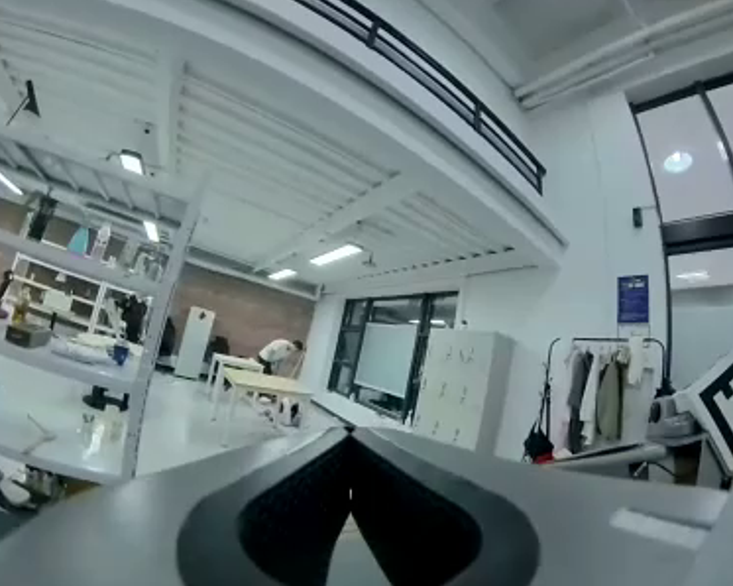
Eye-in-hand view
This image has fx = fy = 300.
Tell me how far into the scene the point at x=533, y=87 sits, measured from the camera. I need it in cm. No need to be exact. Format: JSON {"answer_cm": 318}
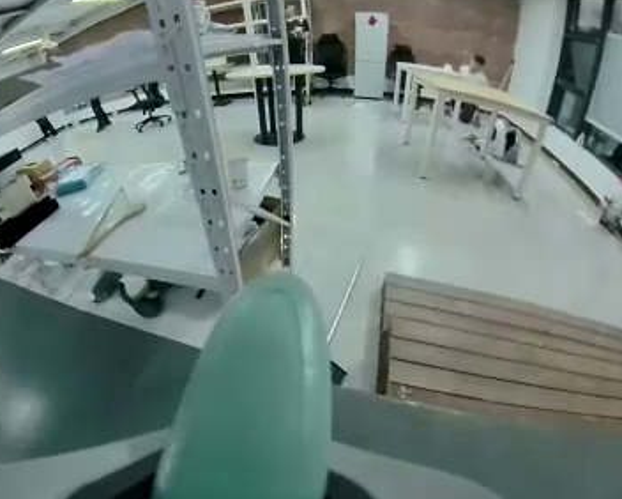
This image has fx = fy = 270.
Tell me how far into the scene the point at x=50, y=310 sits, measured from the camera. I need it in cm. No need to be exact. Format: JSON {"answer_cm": 71}
